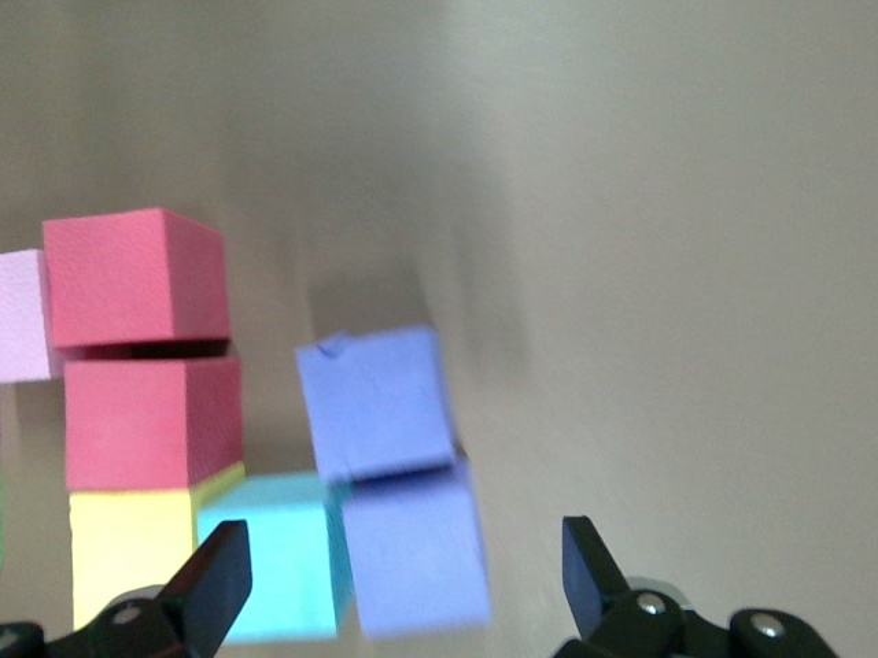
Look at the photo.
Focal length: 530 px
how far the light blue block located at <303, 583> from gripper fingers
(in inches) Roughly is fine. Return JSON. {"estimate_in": 4}
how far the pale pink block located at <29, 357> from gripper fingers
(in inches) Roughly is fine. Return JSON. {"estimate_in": 8}
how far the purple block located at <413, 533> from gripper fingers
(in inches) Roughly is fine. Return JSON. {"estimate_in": 3}
